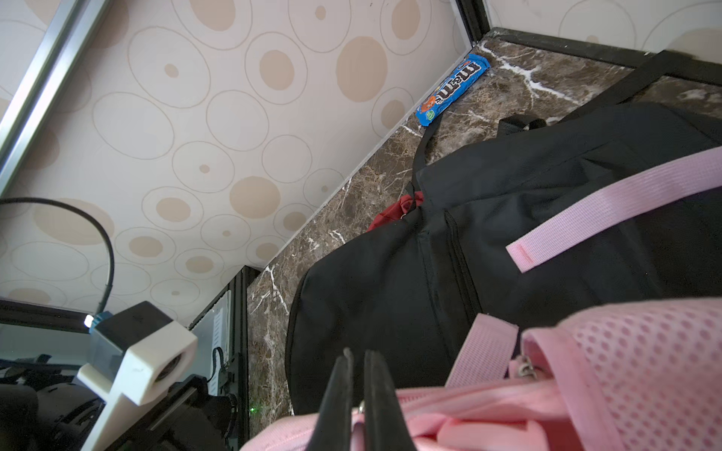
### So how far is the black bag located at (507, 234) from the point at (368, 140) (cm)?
approx. 40.4 cm

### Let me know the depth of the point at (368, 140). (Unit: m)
approx. 0.573 m

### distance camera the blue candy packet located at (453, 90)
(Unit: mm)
approx. 421 mm

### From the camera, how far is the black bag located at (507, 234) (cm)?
approx. 23.2 cm

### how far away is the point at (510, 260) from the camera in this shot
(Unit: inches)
approx. 8.8 in

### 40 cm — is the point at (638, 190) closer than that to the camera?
yes

